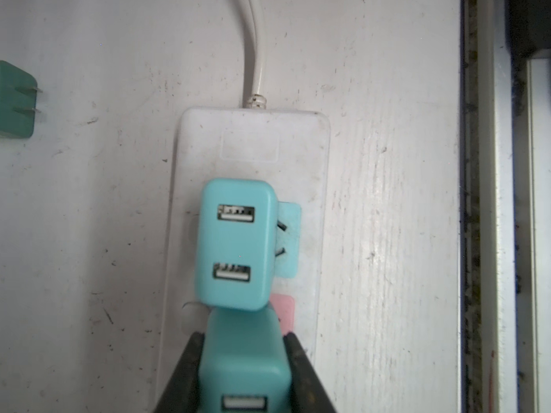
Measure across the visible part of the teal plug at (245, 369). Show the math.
True span ≈ 2.5 cm
Edges: (199, 369), (289, 369)
Span in the image = 289 - 199 = 90 px
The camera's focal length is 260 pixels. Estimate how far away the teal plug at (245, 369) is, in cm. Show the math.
Distance = focal length * true span / span in the image = 260 * 2.5 / 90 = 7.2 cm
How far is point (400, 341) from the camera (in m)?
0.148
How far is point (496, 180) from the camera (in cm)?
14.7
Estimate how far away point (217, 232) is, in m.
0.087
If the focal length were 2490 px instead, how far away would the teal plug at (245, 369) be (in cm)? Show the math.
Distance = focal length * true span / span in the image = 2490 * 2.5 / 90 = 69.2 cm
